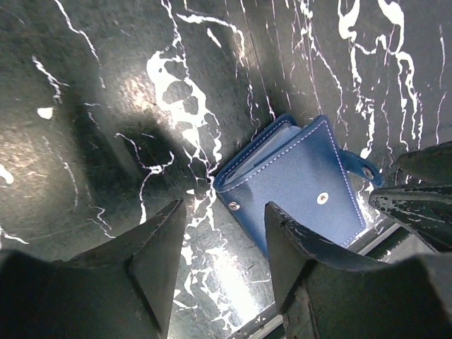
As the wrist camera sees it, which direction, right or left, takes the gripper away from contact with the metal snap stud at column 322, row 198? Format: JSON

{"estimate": "left"}

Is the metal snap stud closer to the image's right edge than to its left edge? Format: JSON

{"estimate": "yes"}

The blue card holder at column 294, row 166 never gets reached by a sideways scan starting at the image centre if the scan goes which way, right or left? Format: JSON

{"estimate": "left"}

